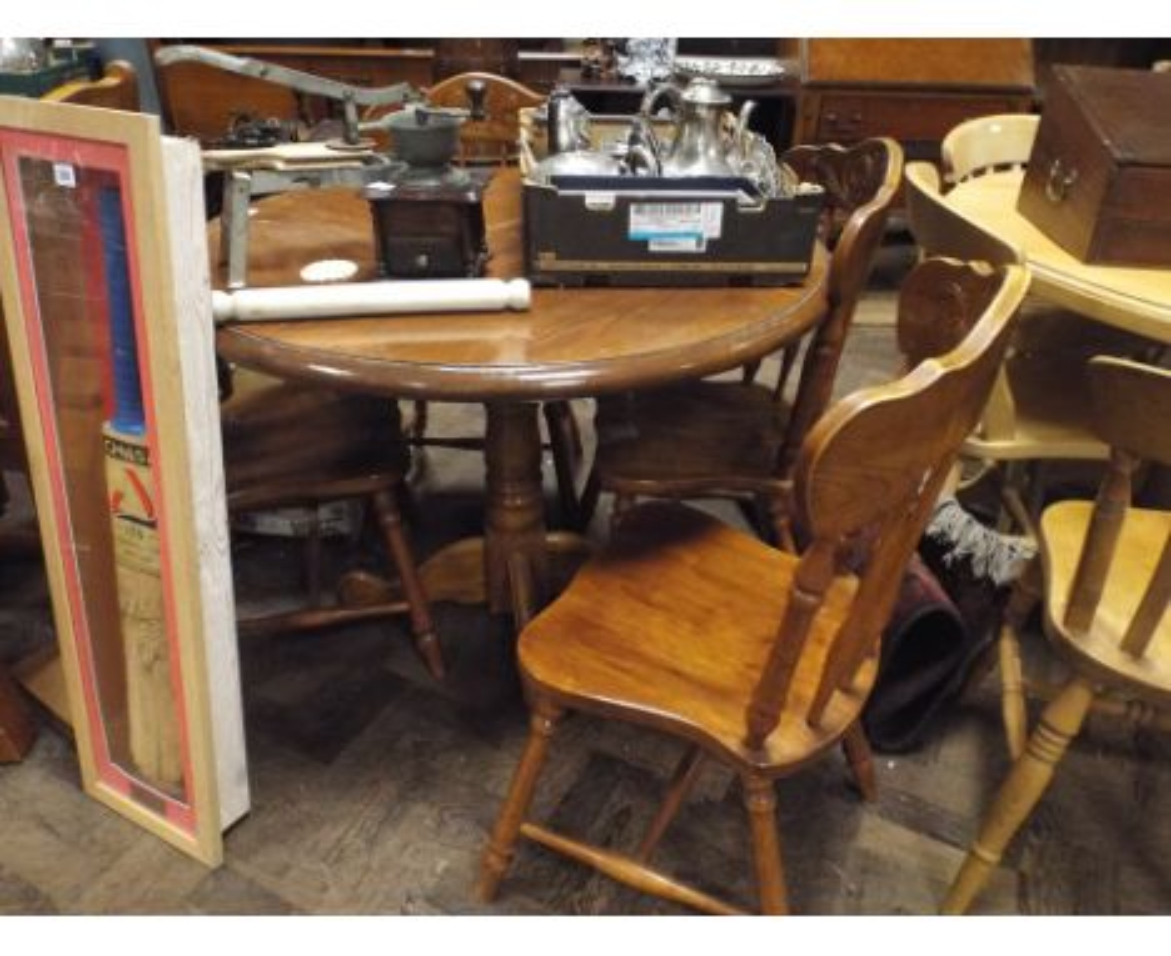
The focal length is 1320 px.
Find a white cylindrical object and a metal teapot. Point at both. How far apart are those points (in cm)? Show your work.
White cylindrical object: at (374, 299), depth ≈ 192.9 cm
Metal teapot: at (699, 128), depth ≈ 210.1 cm
Gap across the image ≈ 57.3 cm
Depth gap = 210.1 − 192.9 = 17.2 cm
Total distance = √(gap across the image² + depth gap²) = √(57.3² + 17.2²) = 59.8 cm
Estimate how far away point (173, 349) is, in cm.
177.7
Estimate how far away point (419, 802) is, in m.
2.293
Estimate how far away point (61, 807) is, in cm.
225.9
